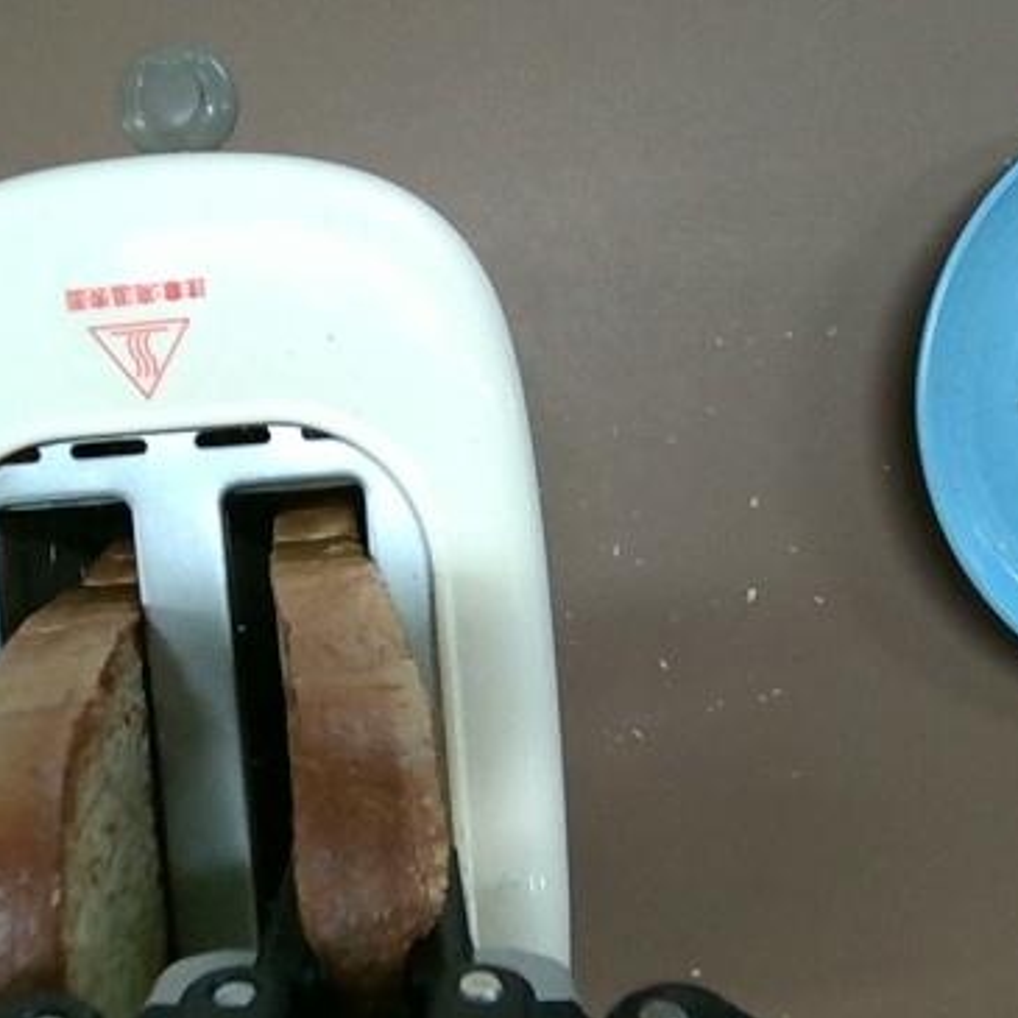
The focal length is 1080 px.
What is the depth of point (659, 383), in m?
0.35
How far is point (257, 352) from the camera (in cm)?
18.6
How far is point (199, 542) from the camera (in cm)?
19.3
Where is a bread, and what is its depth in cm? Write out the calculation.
Position in the image: (369, 801)
Edges: (290, 756), (435, 745)
Apparent size = sqrt((435 - 290)**2 + (756 - 745)**2) = 145 px
Actual size ~ 1.8 cm
Distance from the camera = focal length * actual size / apparent size = 1080 * 1.8 / 145 = 13.4 cm
